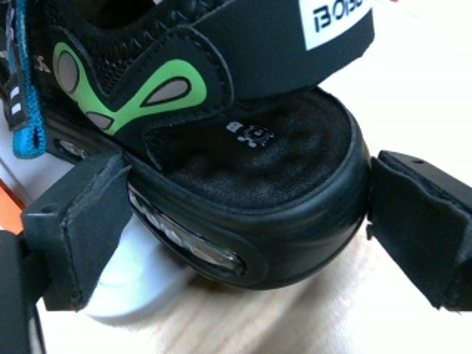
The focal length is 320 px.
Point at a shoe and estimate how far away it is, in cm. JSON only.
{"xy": [176, 80], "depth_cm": 7.7}
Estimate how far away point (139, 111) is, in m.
0.09
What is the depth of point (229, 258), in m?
0.09
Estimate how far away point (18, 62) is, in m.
0.10
